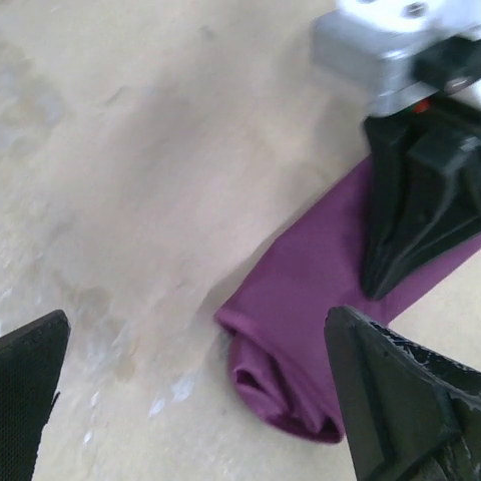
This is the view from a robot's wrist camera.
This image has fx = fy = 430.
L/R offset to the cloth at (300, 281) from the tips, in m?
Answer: 0.051 meters right
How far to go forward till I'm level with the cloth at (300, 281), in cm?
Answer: 7.3 centimeters
